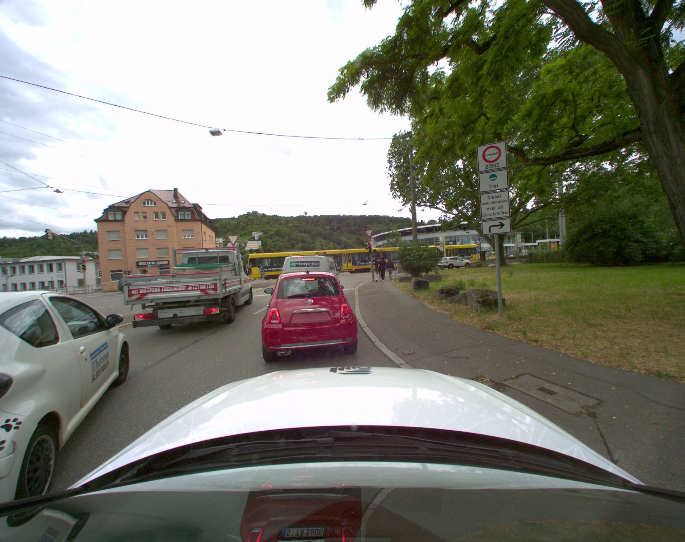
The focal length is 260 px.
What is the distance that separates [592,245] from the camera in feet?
63.7

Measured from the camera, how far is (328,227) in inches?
1892

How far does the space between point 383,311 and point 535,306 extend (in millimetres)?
3870

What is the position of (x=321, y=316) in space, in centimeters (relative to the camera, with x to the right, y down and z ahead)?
(-42, 77, 420)

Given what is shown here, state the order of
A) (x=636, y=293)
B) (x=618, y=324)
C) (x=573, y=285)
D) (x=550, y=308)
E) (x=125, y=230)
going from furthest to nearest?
1. (x=125, y=230)
2. (x=573, y=285)
3. (x=636, y=293)
4. (x=550, y=308)
5. (x=618, y=324)

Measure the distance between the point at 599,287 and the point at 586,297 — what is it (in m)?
2.33

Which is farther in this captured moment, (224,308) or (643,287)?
(643,287)

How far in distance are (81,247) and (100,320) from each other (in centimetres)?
3391

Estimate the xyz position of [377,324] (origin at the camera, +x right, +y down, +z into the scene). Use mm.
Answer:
(745, 1340, 6354)

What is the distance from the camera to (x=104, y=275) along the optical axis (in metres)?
42.9

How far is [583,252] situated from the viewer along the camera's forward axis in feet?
64.8

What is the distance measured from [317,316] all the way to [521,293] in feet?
24.9

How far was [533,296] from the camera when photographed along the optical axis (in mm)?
7724

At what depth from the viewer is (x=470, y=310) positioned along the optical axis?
6.57 m

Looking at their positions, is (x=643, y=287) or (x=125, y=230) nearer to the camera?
(x=643, y=287)

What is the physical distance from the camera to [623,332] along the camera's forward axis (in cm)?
427

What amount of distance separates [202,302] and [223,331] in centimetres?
92

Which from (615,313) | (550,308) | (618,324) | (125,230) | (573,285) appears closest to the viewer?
(618,324)

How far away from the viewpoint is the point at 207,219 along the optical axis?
53765mm

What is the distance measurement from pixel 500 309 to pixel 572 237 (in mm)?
22667

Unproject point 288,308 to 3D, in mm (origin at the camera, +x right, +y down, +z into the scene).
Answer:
(-951, 633, 4184)

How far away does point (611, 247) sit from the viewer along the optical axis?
17971 millimetres

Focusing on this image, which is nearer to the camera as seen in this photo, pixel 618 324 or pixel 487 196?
pixel 618 324
